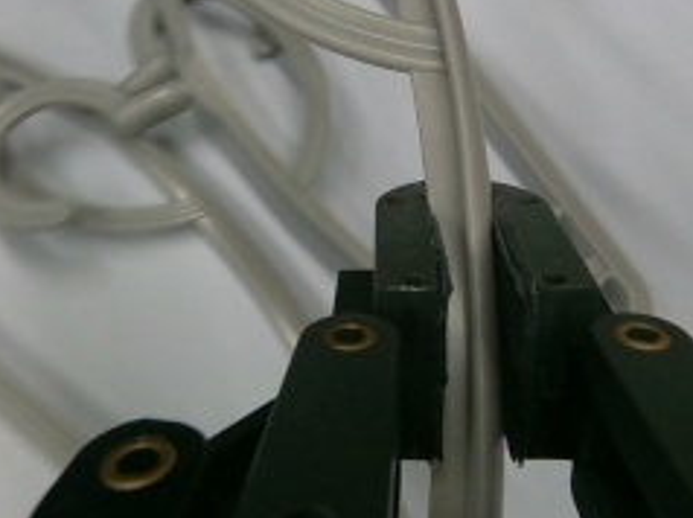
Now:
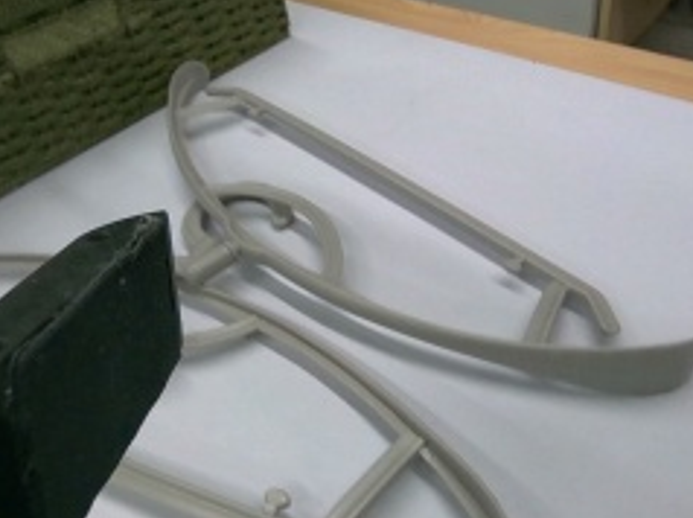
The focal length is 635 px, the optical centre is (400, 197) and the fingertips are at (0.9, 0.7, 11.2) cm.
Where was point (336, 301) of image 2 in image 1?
[303, 206]
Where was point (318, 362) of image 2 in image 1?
[258, 286]
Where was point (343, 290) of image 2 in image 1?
[307, 202]
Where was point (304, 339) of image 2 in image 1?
[253, 245]
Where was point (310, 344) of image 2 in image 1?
[257, 256]
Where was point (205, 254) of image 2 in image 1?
[149, 91]
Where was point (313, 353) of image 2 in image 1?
[253, 272]
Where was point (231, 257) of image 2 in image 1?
[180, 105]
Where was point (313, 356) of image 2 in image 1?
[252, 276]
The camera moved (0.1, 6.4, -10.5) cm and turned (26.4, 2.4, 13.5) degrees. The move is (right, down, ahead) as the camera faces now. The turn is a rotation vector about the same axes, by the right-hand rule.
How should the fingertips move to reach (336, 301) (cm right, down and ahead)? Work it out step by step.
Match in image 1: (303, 206)
Lens distortion: small
With the camera's turn undone = (303, 206) rotated by (-26.4, -2.4, -13.5) degrees = (304, 553)
Shift in y = 553 - 301 = 252 px
Pixels from centre = 553 - 197 = 356 px
Depth = (focal length * move down - pixels from centre * move ahead) / shift = (635 * 6.4 - 356 * (-10.5)) / 252 = (4064 - (-3738)) / 252 = 7802 / 252 = 31.0 cm
Right of the camera = (x - centre x) * depth / focal length = (336 - 400) * 31.0 / 635 = -3.1 cm
Down from the camera = (y - centre y) * depth / focal length = (301 - 197) * 31.0 / 635 = 5.1 cm
From the fingertips = (right, down, depth) - fingertips = (-3.1, 5.1, 31.0) - (0.9, 0.7, 11.2) = (-4.0, 4.4, 19.8) cm
Between the fingers? no
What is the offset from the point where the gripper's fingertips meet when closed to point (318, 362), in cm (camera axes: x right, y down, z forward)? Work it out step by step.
Match in image 1: (258, 286)
Lens distortion: small
With the camera's turn undone = (258, 286) rotated by (-26.4, -2.4, -13.5) degrees = (266, 677)
Shift in y = 677 - 362 = 315 px
Pixels from centre = 677 - 197 = 480 px
Depth = (focal length * move down - pixels from centre * move ahead) / shift = (635 * 6.4 - 480 * (-10.5)) / 315 = (4064 - (-5040)) / 315 = 9104 / 315 = 28.9 cm
Right of the camera = (x - centre x) * depth / focal length = (318 - 400) * 28.9 / 635 = -3.7 cm
Down from the camera = (y - centre y) * depth / focal length = (362 - 197) * 28.9 / 635 = 7.5 cm
From the fingertips = (right, down, depth) - fingertips = (-3.7, 7.5, 28.9) - (0.9, 0.7, 11.2) = (-4.6, 6.8, 17.7) cm
Between the fingers? no
